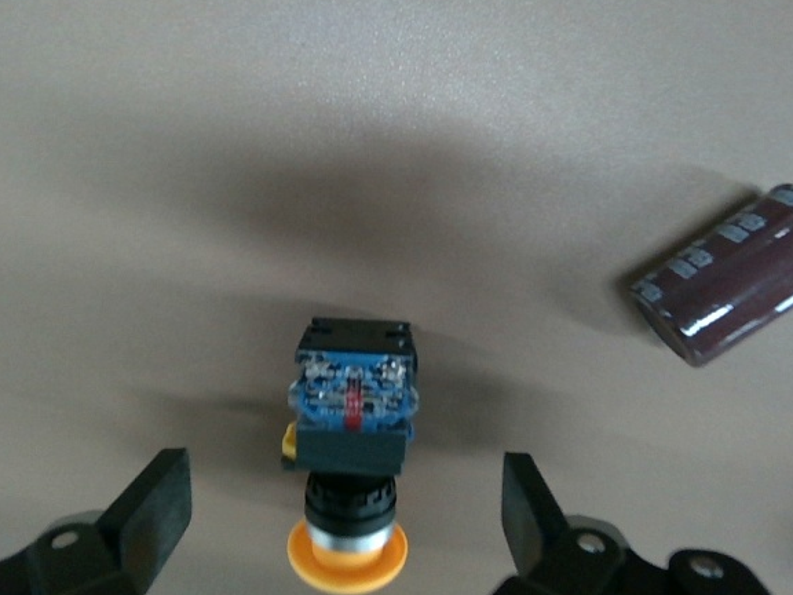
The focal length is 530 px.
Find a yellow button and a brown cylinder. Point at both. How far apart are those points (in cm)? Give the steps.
Yellow button: pixel (350, 467), depth ≈ 15.4 cm
Brown cylinder: pixel (734, 277), depth ≈ 14.2 cm
Difference across the image ≈ 11.8 cm
Depth difference = 15.4 - 14.2 = 1.2 cm
Total distance = √(difference across the image² + depth difference²) = √(11.8² + 1.2²) = 11.9 cm
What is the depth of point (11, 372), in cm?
18.2
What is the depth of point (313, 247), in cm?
16.9
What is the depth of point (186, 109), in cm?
15.9
